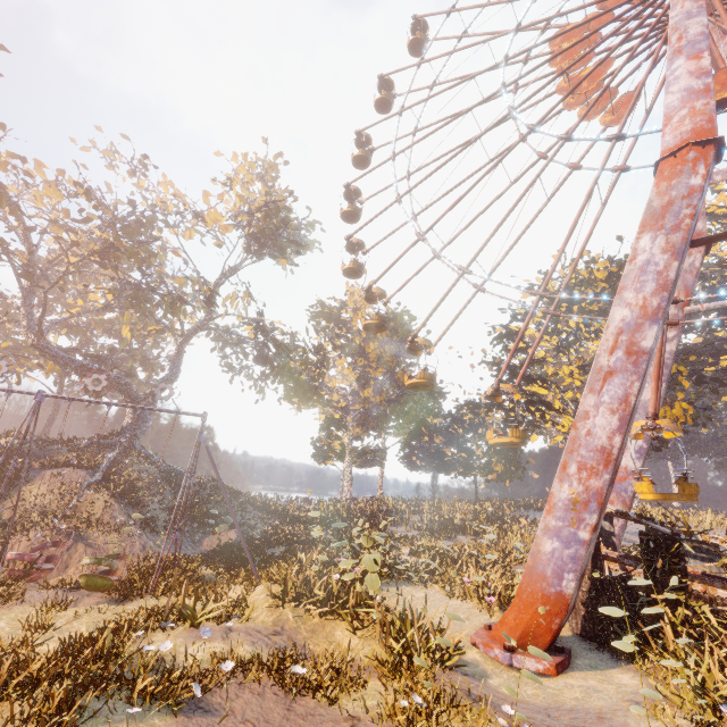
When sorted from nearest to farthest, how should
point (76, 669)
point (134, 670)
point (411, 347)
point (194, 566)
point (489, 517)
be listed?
point (76, 669) → point (134, 670) → point (194, 566) → point (411, 347) → point (489, 517)

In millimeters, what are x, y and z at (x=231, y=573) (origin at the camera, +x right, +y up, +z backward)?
(-5939, -9405, -16312)

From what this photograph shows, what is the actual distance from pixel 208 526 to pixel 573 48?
34585 millimetres

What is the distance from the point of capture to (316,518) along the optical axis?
2992 centimetres

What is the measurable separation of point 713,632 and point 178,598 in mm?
14648

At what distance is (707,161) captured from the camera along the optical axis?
11562 millimetres

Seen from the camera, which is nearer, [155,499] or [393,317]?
[155,499]

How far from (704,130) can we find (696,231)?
5.75m

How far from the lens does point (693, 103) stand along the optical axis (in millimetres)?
12500

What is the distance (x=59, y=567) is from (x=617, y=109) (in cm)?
3371

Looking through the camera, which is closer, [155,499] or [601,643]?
[601,643]

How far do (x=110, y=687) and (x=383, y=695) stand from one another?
4.28m

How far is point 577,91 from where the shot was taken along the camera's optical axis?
60.6 feet

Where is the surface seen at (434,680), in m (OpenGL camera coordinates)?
(1.31, -5.84, -6.69)

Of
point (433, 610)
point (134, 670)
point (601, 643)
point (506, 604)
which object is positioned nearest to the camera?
point (134, 670)

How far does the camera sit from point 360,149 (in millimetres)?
29859

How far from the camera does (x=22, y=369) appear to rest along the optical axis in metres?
43.4

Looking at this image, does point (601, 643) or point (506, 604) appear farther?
point (506, 604)

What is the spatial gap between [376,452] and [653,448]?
3244 cm

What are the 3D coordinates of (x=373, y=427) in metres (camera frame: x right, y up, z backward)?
(1.41, -9.35, -52.97)

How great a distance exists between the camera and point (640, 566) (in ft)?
33.8

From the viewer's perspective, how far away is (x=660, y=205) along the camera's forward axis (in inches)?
463

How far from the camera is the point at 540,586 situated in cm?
965
